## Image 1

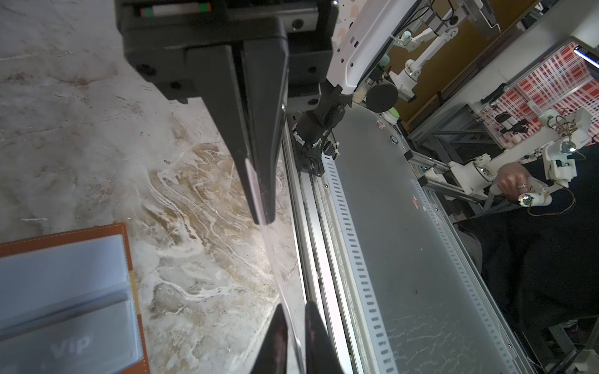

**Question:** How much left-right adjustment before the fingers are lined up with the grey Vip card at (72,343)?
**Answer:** 19.1 centimetres to the left

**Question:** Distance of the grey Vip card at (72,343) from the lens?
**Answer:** 18.1 centimetres

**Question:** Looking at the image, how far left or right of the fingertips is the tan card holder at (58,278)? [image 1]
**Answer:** 22.0 centimetres to the left

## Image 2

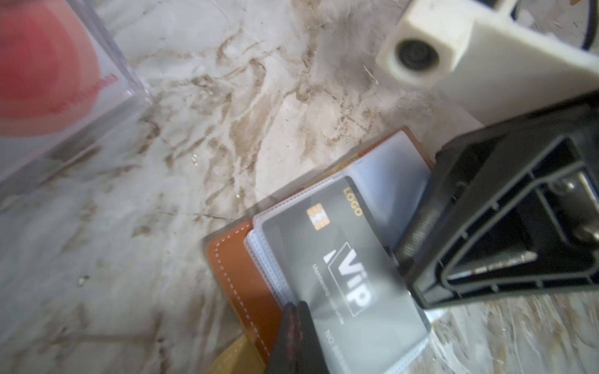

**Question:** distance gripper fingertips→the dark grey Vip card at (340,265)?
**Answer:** 3.1 centimetres

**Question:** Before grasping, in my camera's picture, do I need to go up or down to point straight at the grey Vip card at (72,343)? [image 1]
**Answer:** Down

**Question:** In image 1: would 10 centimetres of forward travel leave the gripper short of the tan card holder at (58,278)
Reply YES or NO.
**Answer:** NO

